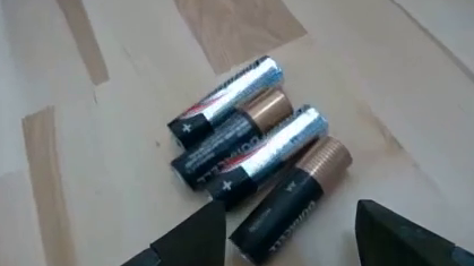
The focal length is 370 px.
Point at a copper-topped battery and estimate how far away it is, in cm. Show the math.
Position in the image: (325, 162)
Edge pixels: (311, 147), (341, 176)
Apparent size = √((341 − 311)² + (176 − 147)²) = 42 px
Real size ≈ 1.4 cm
Distance from the camera = focal length × real size ÷ apparent size = 370 × 1.4 ÷ 42 = 12.3 cm
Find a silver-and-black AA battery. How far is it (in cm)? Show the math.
Position in the image: (192, 126)
Edge pixels: (175, 138), (277, 64)
Apparent size = √((277 − 175)² + (138 − 64)²) = 126 px
Real size ≈ 5.0 cm
Distance from the camera = focal length × real size ÷ apparent size = 370 × 5.0 ÷ 126 = 14.7 cm
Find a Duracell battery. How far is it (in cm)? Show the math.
Position in the image: (275, 219)
Edge pixels: (242, 255), (342, 145)
Apparent size = √((342 − 242)² + (255 − 145)²) = 149 px
Real size ≈ 5.0 cm
Distance from the camera = focal length × real size ÷ apparent size = 370 × 5.0 ÷ 149 = 12.4 cm
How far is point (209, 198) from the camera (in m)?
0.14
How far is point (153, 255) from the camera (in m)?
0.07
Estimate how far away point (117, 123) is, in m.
0.16
